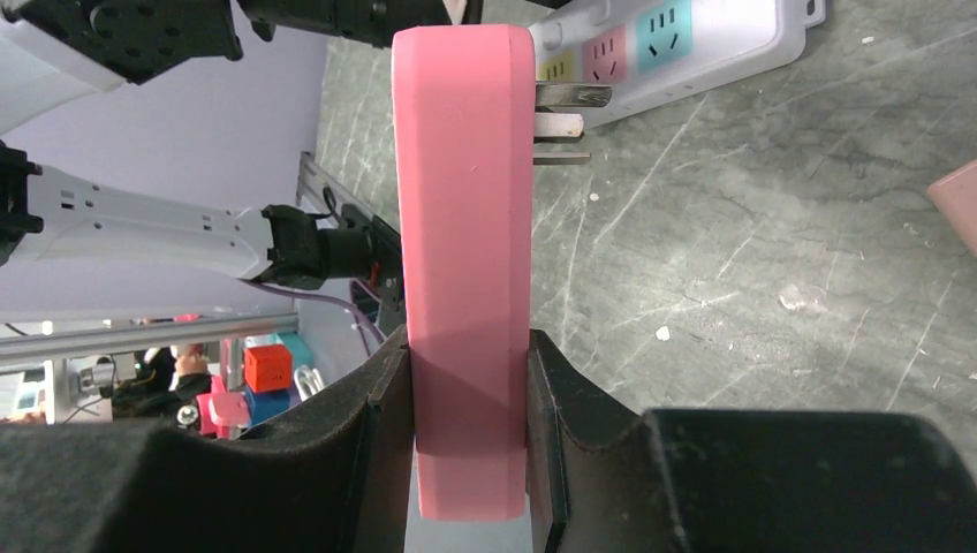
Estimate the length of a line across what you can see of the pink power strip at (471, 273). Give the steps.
Physical size: about 2.9 cm
Edge pixels: (404, 273), (530, 273)
Size in the image = 530 - 404 = 126 px
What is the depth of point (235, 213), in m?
0.51
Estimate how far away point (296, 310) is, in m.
0.92
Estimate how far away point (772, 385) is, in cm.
26.5
